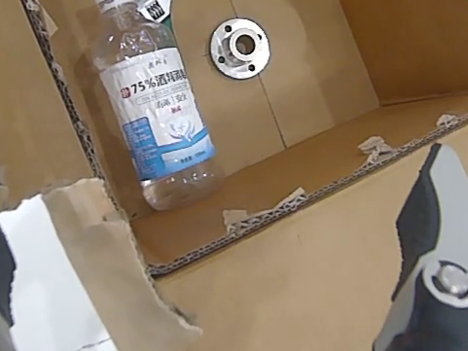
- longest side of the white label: 0.090 metres.
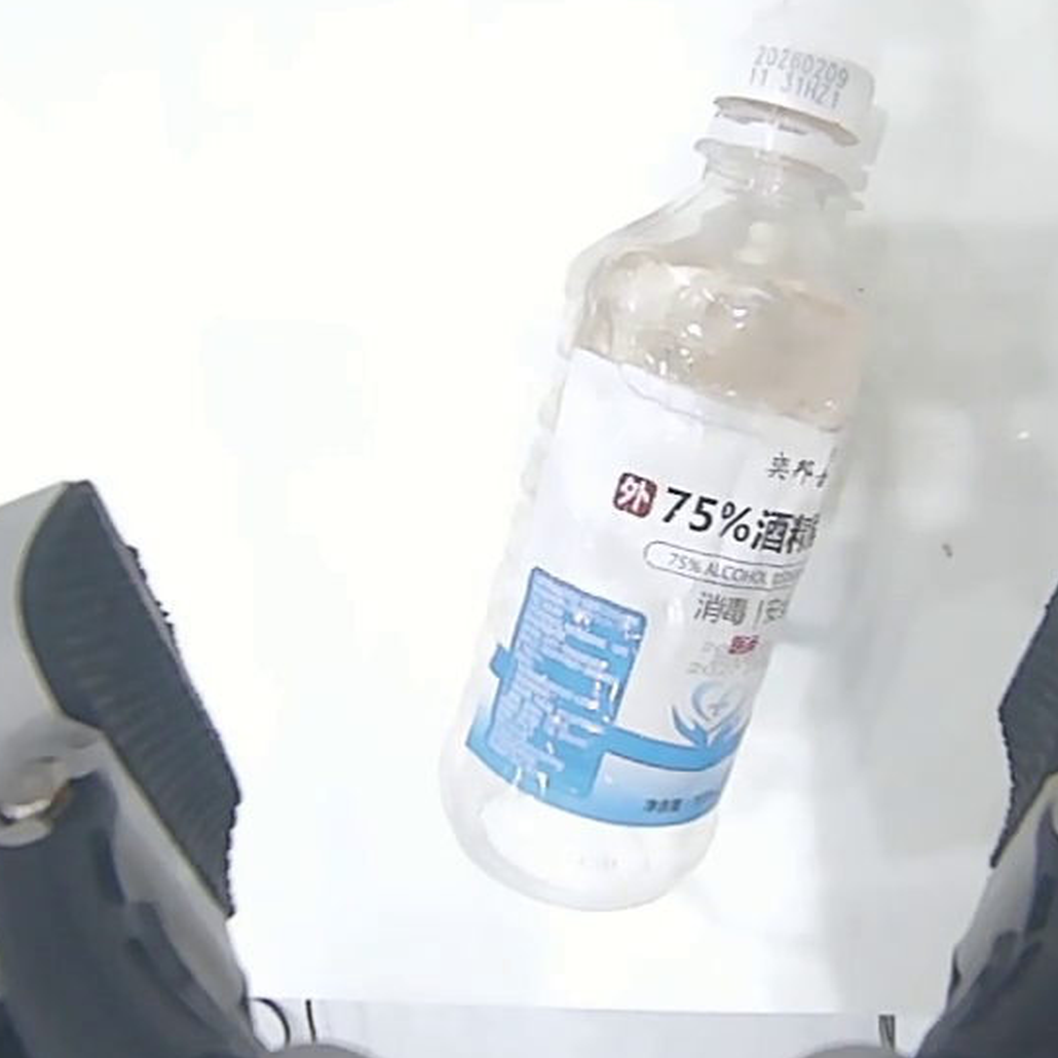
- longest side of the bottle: 0.173 metres.
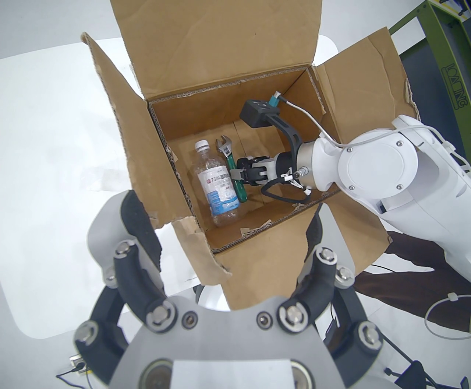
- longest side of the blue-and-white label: 0.091 metres.
